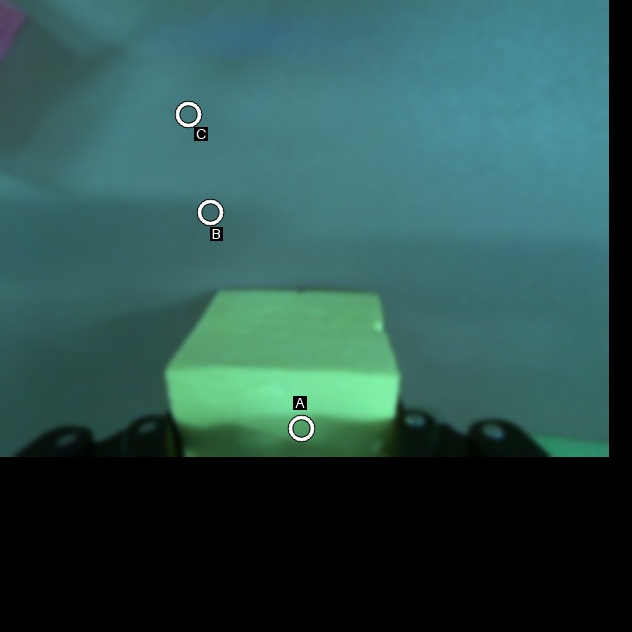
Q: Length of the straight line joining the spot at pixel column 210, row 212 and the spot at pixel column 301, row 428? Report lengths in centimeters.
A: 9.2 centimetres
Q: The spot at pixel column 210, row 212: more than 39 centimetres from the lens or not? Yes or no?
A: no
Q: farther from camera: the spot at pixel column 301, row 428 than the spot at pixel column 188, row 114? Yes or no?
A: no
